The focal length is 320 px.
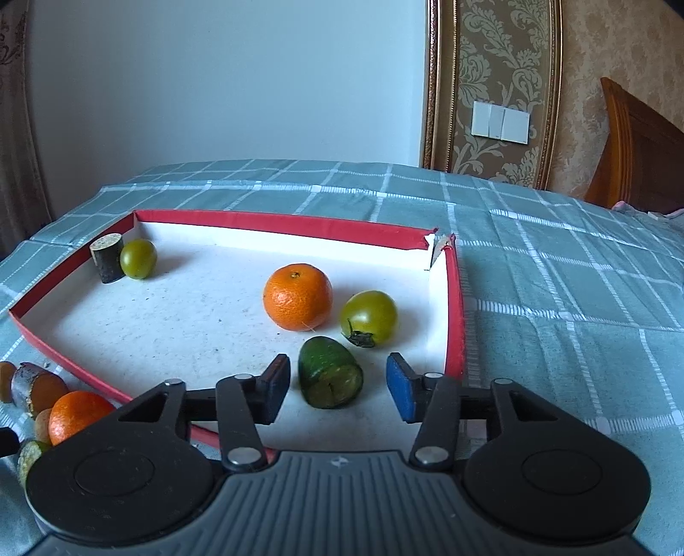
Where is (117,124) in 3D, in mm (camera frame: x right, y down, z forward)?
(-635, -460, 664)

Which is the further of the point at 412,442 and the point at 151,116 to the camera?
the point at 151,116

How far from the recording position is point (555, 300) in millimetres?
224

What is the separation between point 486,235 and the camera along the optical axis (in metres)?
0.315

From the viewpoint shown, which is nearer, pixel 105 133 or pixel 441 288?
pixel 441 288

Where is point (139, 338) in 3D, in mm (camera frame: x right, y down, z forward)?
(-135, 36, 184)

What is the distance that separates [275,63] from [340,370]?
0.769m

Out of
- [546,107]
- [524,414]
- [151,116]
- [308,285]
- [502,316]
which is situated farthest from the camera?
[151,116]

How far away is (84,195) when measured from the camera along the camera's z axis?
0.767m

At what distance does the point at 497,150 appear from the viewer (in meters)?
0.694

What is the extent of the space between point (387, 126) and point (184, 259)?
657mm

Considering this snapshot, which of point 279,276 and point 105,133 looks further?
point 105,133

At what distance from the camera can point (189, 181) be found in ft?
1.504

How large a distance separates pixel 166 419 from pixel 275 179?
1.458 ft

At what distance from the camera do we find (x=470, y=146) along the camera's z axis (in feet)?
2.261

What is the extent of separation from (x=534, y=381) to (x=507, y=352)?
0.028 metres

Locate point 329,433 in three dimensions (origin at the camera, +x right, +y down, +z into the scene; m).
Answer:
(-0.005, 0.070, 0.141)

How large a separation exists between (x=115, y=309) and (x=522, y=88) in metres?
0.908

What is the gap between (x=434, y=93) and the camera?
60.6cm

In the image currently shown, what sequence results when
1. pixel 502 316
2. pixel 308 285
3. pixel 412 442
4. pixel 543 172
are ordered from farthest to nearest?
pixel 543 172, pixel 502 316, pixel 308 285, pixel 412 442

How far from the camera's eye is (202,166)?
1.876 ft

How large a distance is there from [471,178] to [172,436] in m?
0.561

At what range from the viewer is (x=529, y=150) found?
69.0cm
